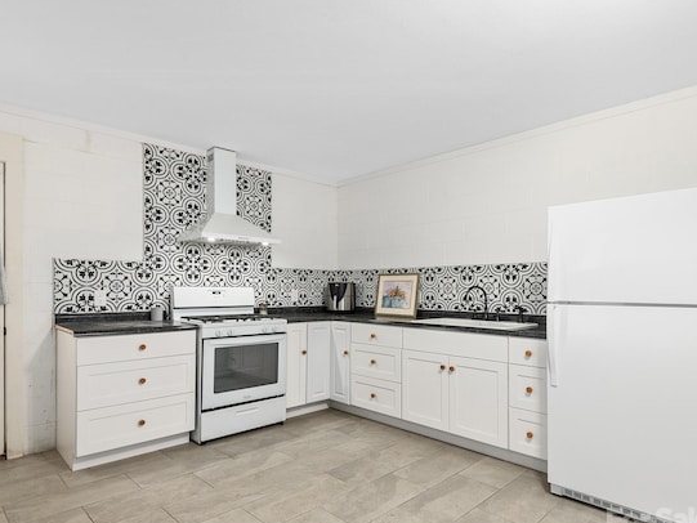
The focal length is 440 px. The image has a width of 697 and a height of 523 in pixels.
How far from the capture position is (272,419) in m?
3.42

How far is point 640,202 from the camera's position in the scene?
7.03 feet

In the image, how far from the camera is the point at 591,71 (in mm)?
2526

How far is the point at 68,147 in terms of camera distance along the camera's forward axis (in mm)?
3074

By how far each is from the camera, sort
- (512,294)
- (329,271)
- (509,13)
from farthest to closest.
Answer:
(329,271)
(512,294)
(509,13)

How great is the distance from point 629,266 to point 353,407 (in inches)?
96.4

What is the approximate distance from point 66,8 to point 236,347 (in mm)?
2228

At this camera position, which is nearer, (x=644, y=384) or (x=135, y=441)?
(x=644, y=384)

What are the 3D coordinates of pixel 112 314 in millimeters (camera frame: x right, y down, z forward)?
(-1747, 397, 3189)

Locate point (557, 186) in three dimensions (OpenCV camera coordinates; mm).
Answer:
(1487, -536, 3266)

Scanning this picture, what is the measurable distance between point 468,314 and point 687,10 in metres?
2.31

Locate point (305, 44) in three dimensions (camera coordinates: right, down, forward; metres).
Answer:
(-0.21, -1.06, 2.19)

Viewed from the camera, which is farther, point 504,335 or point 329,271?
point 329,271

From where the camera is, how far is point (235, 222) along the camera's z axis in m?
3.72

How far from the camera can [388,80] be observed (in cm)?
259

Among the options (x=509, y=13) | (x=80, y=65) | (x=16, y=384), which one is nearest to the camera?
(x=509, y=13)

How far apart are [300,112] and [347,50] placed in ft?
2.79

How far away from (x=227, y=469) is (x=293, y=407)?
43.4 inches

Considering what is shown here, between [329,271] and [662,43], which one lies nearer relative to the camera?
[662,43]

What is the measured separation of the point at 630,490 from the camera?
2117 mm

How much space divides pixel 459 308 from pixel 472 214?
2.59 ft

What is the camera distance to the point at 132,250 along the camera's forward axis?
132 inches

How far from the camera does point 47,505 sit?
7.01ft
